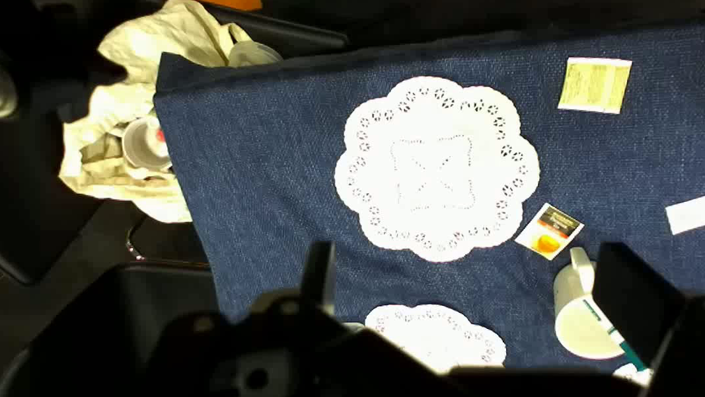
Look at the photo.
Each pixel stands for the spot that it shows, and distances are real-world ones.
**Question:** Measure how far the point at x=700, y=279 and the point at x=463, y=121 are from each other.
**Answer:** 36.6cm

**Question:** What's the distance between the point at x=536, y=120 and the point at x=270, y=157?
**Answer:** 33.1cm

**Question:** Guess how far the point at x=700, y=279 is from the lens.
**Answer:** 59.5cm

